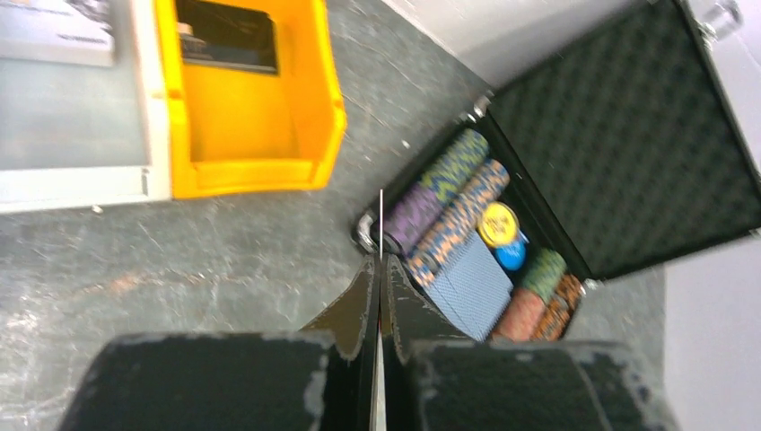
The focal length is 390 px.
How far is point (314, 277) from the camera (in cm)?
35.3
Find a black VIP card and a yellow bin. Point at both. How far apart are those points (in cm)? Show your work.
Black VIP card: pixel (225, 31), depth: about 33.1 cm
Yellow bin: pixel (258, 123), depth: about 34.0 cm
Offset across the image: about 8.1 cm
Depth offset = 34.0 - 33.1 = 0.9 cm
Straight-line distance = sqrt(offset across the image^2 + depth offset^2) = sqrt(8.1^2 + 0.9^2) = 8.1 cm
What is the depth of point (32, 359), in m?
0.244
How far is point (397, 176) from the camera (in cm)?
39.4
